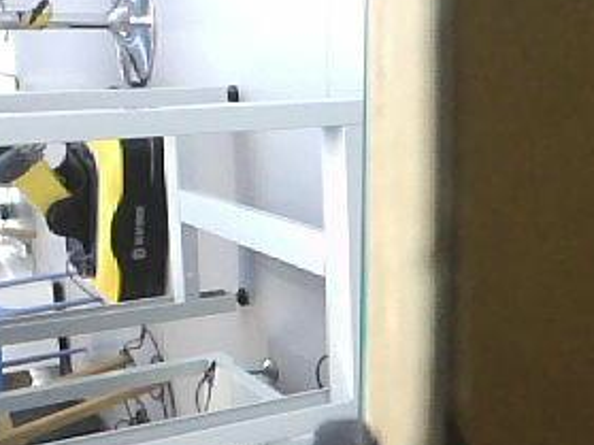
Q1. Which is farther out, the surface at x=341, y=139 or the surface at x=248, y=90?
A1. the surface at x=248, y=90

Q2. distance camera the surface at x=69, y=352
In feet, please.
A2. 11.8 feet

Q3. the surface at x=18, y=369 or the surface at x=290, y=339 nearer to camera
A3. the surface at x=290, y=339

Q4. The surface at x=297, y=24 is how far from the camera? In feet, please.
A4. 7.7 feet

Q5. what is distance of the surface at x=218, y=273 to the camera
In feet, please.
A5. 10.5 feet

Q6. How far is it from the surface at x=341, y=139 over to the surface at x=218, y=273? In feet, please.
A6. 4.4 feet

